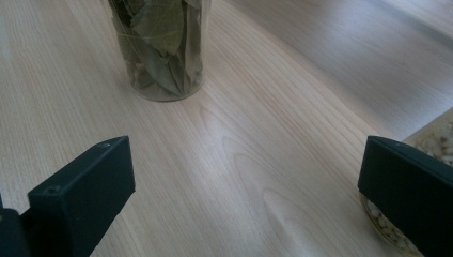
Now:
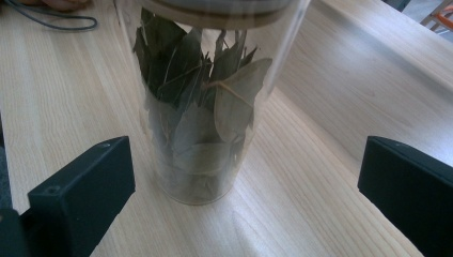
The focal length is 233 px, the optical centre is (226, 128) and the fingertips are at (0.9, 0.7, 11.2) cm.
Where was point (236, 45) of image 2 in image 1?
out of view
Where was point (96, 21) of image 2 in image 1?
out of view
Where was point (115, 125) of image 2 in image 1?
[86, 43]
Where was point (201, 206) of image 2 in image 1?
[170, 102]
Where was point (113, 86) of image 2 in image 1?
[84, 14]
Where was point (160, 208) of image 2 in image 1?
[130, 105]
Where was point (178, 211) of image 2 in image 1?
[148, 107]
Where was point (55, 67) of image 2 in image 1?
out of view
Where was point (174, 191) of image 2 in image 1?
[143, 90]
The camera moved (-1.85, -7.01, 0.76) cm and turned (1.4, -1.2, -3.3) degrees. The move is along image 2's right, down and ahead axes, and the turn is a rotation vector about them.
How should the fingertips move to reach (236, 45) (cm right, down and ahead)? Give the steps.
In image 1: out of view, so can't triangulate
Depth: about 8.9 cm
Right of the camera = (x - centre x) * depth / focal length = (236 - 226) * 8.9 / 233 = 0.4 cm
Down from the camera = (y - centre y) * depth / focal length = (45 - 128) * 8.9 / 233 = -3.2 cm
From the fingertips = (right, down, depth) - fingertips = (0.4, -3.2, 8.9) - (0.9, 0.7, 11.2) = (-0.5, -3.9, -2.3) cm
Between the fingers? no
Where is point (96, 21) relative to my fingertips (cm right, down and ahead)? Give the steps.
In image 1: out of view, so can't triangulate
Depth: about 26.4 cm
Right of the camera = (x - centre x) * depth / focal length = (96 - 226) * 26.4 / 233 = -14.7 cm
Down from the camera = (y - centre y) * depth / focal length = (21 - 128) * 26.4 / 233 = -12.1 cm
From the fingertips = (right, down, depth) - fingertips = (-14.7, -12.1, 26.4) - (0.9, 0.7, 11.2) = (-15.6, -12.8, 15.2) cm
Between the fingers? no
